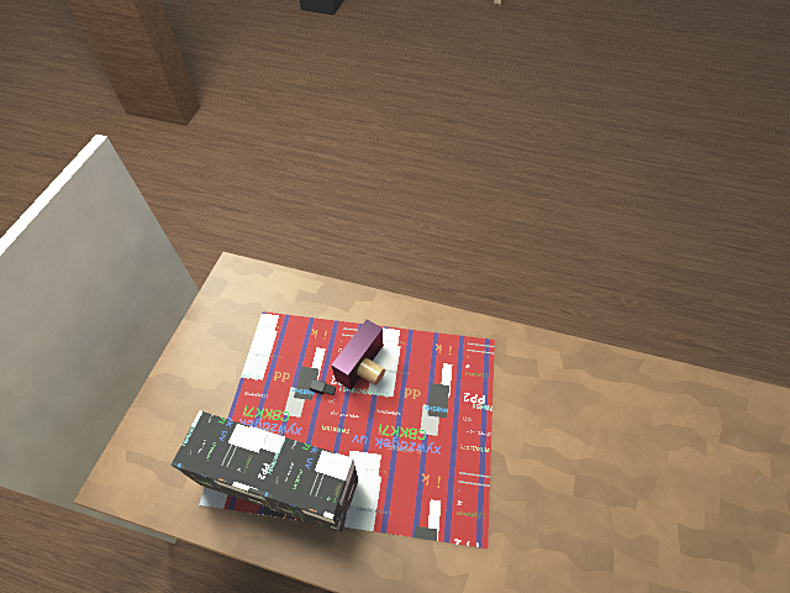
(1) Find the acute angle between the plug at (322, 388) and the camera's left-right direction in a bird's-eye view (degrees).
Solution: 17°
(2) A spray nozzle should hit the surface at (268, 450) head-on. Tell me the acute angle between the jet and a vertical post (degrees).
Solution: 0°
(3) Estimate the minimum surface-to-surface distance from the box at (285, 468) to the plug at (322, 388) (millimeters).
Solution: 114 millimeters
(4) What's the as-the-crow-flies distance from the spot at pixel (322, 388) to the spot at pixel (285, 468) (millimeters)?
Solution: 197 millimeters
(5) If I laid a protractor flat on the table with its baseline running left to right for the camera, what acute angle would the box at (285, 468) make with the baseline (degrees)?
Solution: 17°
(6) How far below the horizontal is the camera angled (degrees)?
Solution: 57°
